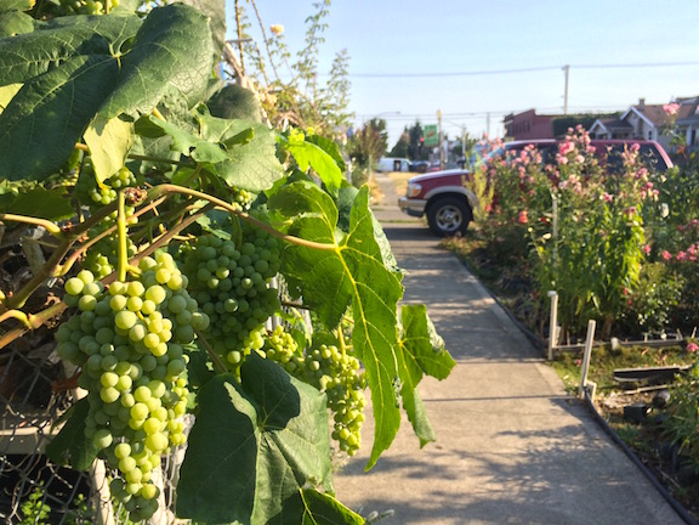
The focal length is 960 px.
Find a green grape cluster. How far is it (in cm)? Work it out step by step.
Pixel: (134, 370)
Opposite edges: (136, 520), (141, 263)
Size in the image = √((141 - 136)² + (520 - 263)²) = 257 px
Physical size ≈ 14.5 cm
Distance from the camera = focal length · physical size / size in the image = 960 · 14.5 / 257 = 54.2 cm
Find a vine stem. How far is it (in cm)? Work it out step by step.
Pixel: (240, 214)
Opposite edges: (160, 185), (333, 250)
Size in the image = √((333 - 160)² + (250 - 185)²) = 185 px
Physical size ≈ 11.1 cm
Distance from the camera = focal length · physical size / size in the image = 960 · 11.1 / 185 = 57.6 cm
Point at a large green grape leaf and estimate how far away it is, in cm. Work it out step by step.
Pixel: (347, 287)
Opposite edges: (303, 182), (393, 438)
Size in the image = √((393 - 303)² + (438 - 182)²) = 271 px
Physical size ≈ 17.0 cm
Distance from the camera = focal length · physical size / size in the image = 960 · 17.0 / 271 = 60.2 cm
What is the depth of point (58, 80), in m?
0.534
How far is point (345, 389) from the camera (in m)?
0.682
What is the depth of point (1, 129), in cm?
52.8
